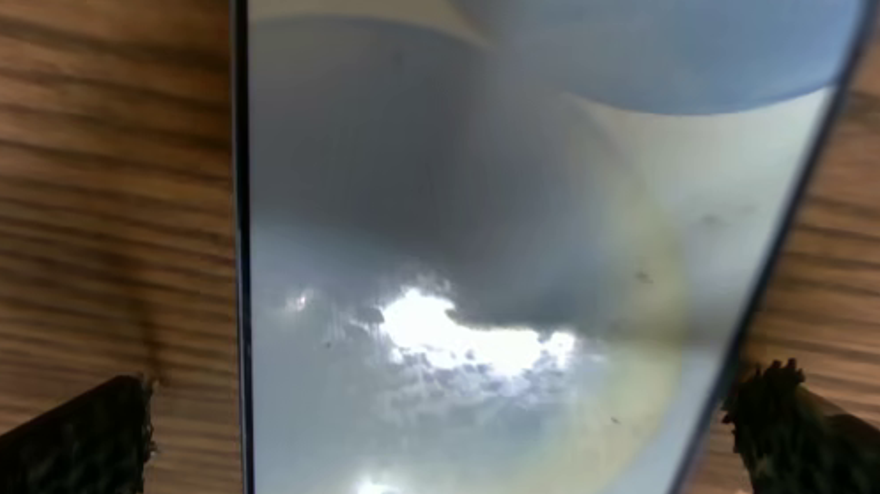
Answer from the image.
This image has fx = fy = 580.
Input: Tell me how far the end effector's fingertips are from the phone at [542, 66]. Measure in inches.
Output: 2.3 inches.
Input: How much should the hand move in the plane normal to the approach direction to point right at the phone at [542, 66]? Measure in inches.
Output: 0.6 inches to the right, 2.2 inches up.
